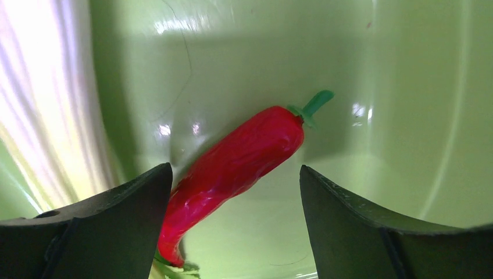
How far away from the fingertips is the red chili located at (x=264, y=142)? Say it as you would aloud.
one inch
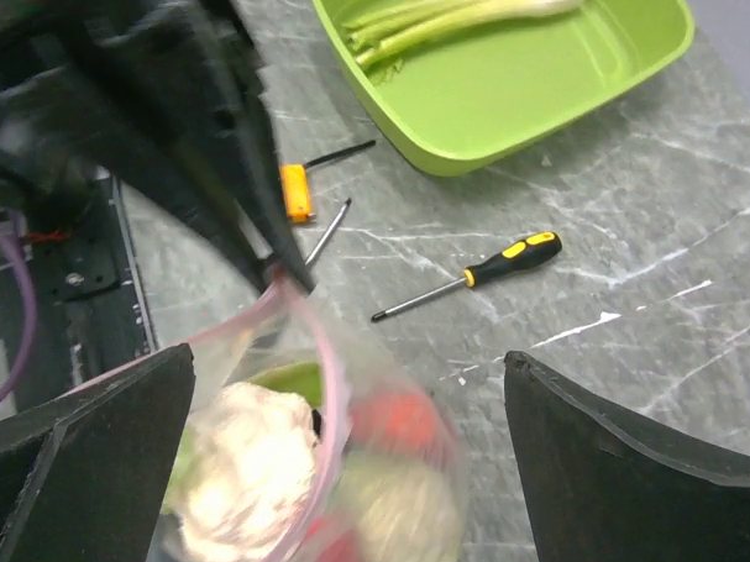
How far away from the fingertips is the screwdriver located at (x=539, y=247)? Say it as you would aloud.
sixteen inches
